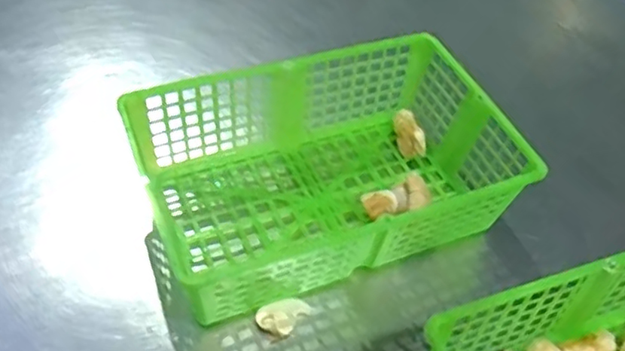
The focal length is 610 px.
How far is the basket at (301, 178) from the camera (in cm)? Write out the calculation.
Edge pixels: (157, 230), (504, 113)
Actual size: about 35.9 cm
Size in the image = sqrt((504 - 157)^2 + (230 - 113)^2) = 366 px
Distance from the camera = focal length * actual size / size in the image = 610 * 35.9 / 366 = 59.8 cm
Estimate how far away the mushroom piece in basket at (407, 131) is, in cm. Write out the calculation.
Edge pixels: (402, 108), (413, 158)
Actual size: about 5.7 cm
Size in the image = sqrt((413 - 402)^2 + (158 - 108)^2) = 51 px
Distance from the camera = focal length * actual size / size in the image = 610 * 5.7 / 51 = 68.2 cm
